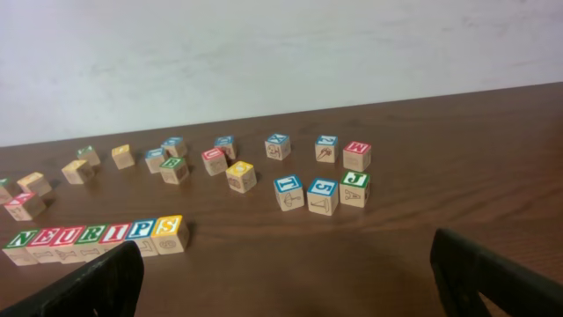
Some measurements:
Query: Check the distance from my fingertips to the green block located at <354, 179>. Answer in centimetres. No need to be exact. Just the number.
Result: 26
Query: How far must I push the gripper forward so the fingertips line up with the yellow-faced cube located at <241, 175>? Answer in centimetres. No need to be exact. Just the number.
Result: 27
Query: How far must I translate sideways so my jaws align with the yellow-faced cube located at <241, 175>? Answer in centimetres. No need to be exact. Just the number. Count right as positive.
Result: -5
